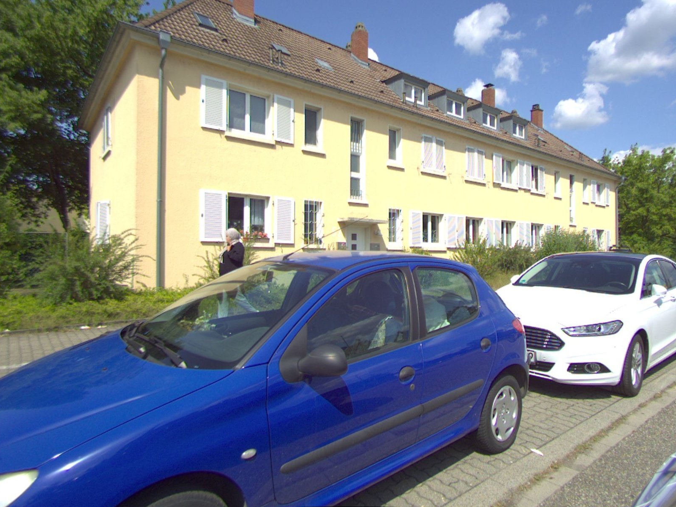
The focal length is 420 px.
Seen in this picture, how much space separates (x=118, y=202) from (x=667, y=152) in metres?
34.7

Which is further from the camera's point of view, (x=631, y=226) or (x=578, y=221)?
(x=631, y=226)

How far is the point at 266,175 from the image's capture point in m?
12.2

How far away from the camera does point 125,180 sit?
11131 mm

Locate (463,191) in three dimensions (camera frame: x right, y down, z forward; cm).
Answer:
(528, -250, 1752)

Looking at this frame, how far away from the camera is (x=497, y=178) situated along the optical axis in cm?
1880

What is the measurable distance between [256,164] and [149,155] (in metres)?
2.83

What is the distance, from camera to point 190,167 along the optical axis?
10890 millimetres

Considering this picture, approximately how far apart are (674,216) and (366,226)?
31847mm

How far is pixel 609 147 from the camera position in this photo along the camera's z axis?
34.1m

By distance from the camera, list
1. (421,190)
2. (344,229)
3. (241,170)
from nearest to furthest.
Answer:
1. (241,170)
2. (344,229)
3. (421,190)

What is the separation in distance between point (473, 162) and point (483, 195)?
60.3 inches

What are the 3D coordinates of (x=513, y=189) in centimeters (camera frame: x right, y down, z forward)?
(833, -292, 1974)

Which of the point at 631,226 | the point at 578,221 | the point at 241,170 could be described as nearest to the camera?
the point at 241,170

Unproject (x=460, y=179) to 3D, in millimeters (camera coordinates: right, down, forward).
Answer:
(5158, -2980, 17449)

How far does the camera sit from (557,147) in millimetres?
24490

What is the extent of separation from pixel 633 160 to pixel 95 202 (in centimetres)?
3483

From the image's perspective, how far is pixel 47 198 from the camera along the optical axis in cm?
2296

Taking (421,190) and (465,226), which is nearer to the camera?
(421,190)

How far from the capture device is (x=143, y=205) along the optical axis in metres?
10.2

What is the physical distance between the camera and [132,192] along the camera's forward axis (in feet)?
34.3

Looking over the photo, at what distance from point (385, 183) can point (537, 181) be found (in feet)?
36.8

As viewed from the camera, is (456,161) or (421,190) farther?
(456,161)
